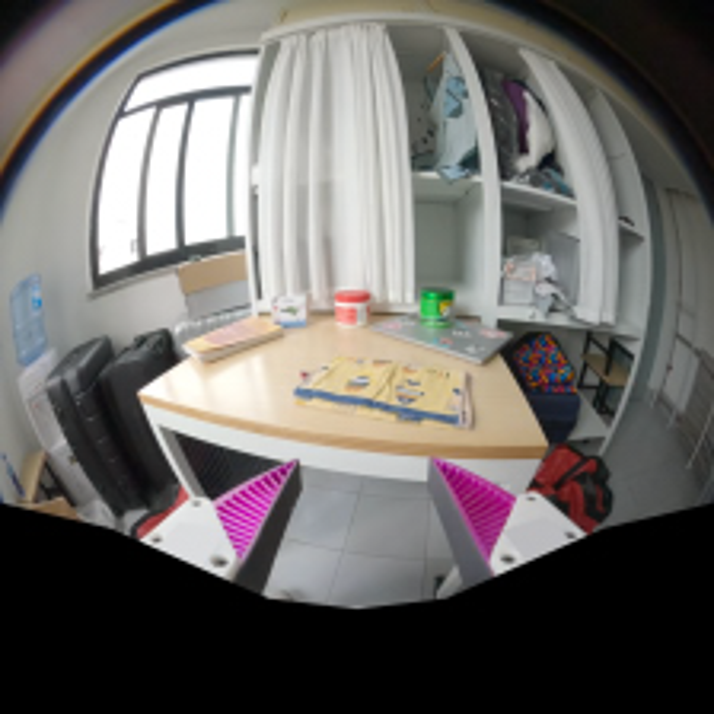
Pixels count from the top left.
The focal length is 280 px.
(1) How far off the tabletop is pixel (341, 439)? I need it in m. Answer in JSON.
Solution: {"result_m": 0.000}
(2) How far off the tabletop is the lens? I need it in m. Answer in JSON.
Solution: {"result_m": 0.229}
